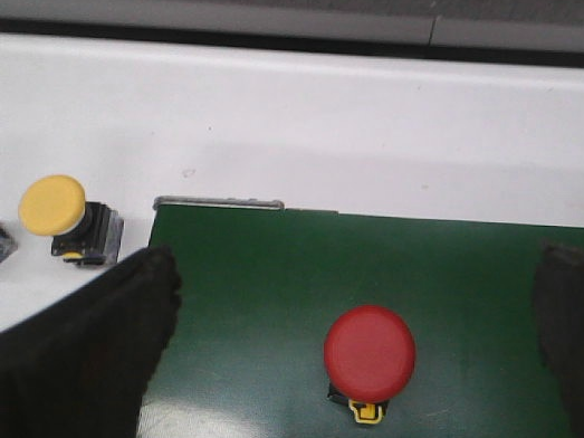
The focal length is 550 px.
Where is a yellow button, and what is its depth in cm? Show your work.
Position in the image: (50, 209)
Opposite edges: (19, 205), (84, 205)
Size in pixels = 84 - 19 = 65 px
Actual size ~ 3.6 cm
Depth = focal length * actual size / size in pixels = 550 * 3.6 / 65 = 30.5 cm
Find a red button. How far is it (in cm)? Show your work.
Position in the image: (369, 350)
Opposite edges: (324, 354), (414, 354)
Size in pixels = 414 - 324 = 90 px
Actual size ~ 3.8 cm
Depth = focal length * actual size / size in pixels = 550 * 3.8 / 90 = 23.2 cm
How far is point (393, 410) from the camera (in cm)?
27.9
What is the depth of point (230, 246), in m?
0.316
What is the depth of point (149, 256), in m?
0.099
